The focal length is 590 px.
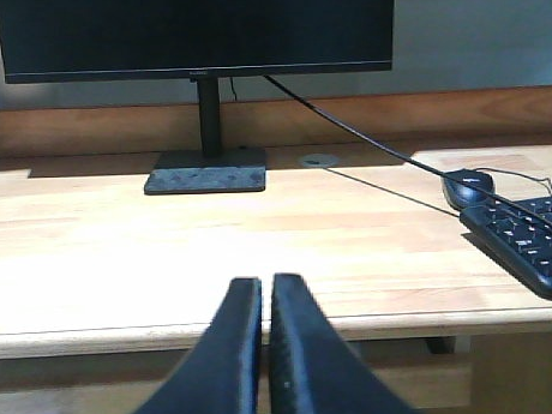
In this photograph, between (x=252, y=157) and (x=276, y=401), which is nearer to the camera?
(x=276, y=401)

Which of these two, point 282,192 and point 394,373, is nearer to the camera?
point 394,373

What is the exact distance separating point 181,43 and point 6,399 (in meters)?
0.481

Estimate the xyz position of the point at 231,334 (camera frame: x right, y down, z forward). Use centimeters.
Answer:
(-0.7, 1.9, 9.2)

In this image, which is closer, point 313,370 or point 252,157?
point 313,370

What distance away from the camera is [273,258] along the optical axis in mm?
645

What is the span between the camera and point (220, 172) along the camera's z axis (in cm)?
87.6

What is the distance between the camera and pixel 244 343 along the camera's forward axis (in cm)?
9.0

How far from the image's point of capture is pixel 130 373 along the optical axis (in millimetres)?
566

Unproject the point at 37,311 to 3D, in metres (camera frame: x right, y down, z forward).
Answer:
(-0.223, 0.098, 0.563)

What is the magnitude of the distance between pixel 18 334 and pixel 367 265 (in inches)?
13.41

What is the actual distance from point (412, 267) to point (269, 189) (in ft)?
0.890

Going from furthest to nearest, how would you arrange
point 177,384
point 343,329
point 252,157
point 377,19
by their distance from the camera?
point 252,157, point 377,19, point 343,329, point 177,384

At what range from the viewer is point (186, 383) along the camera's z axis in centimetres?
7.9

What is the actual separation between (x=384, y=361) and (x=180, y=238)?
0.268 m

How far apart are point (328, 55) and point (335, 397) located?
774 millimetres

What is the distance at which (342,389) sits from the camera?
0.078 metres

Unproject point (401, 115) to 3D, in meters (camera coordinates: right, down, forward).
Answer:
(0.214, -0.156, 1.008)

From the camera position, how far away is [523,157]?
0.926 metres

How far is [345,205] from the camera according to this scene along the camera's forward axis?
76.9 cm

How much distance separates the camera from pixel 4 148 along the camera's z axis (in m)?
0.984

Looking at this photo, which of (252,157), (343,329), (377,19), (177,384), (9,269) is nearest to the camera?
(177,384)

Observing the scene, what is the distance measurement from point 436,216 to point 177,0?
0.438m
